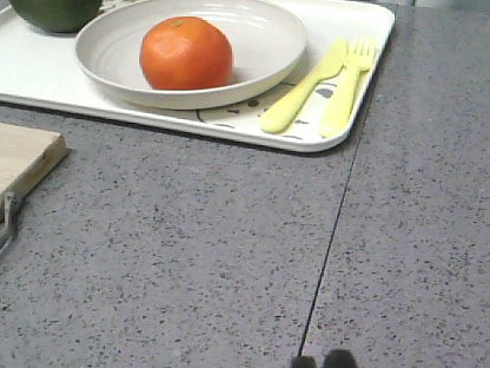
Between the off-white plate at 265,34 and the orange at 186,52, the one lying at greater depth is the off-white plate.
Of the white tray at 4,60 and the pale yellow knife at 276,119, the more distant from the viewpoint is the white tray.
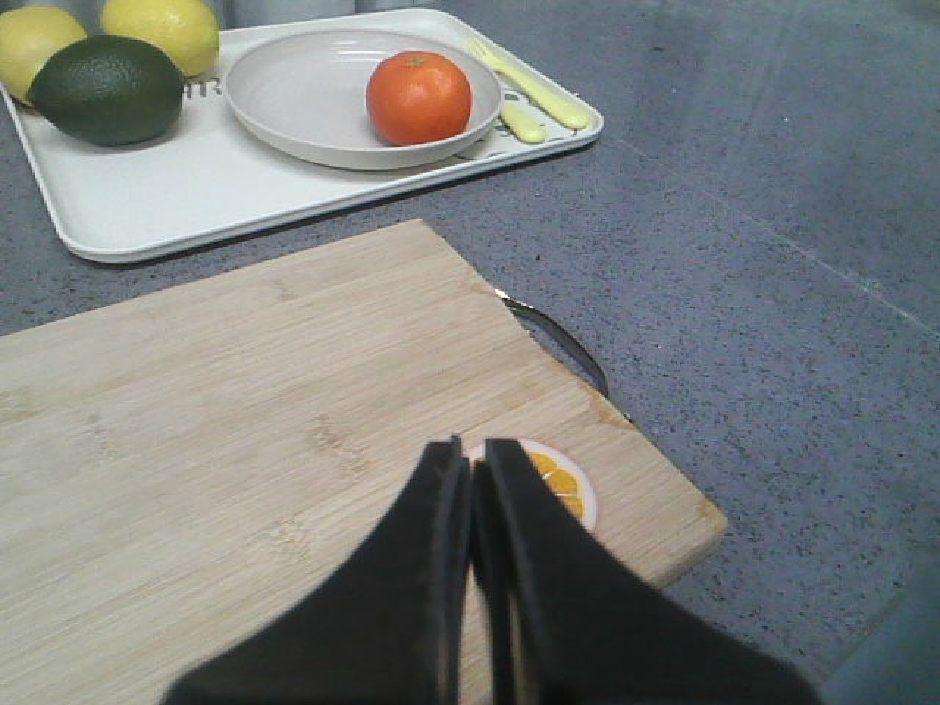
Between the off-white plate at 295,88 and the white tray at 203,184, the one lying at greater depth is the off-white plate.
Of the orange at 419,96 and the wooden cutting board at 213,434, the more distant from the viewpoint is the orange.
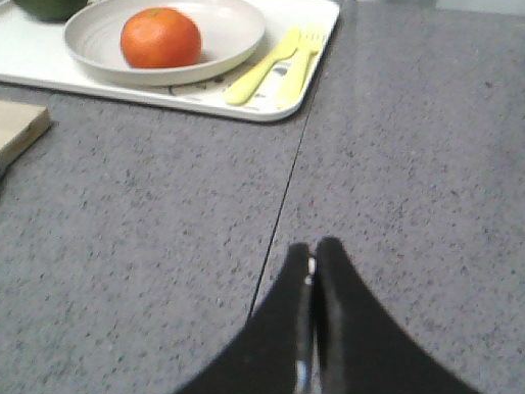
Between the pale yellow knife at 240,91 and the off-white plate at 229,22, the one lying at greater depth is the off-white plate.
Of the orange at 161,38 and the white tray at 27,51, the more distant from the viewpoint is the white tray.
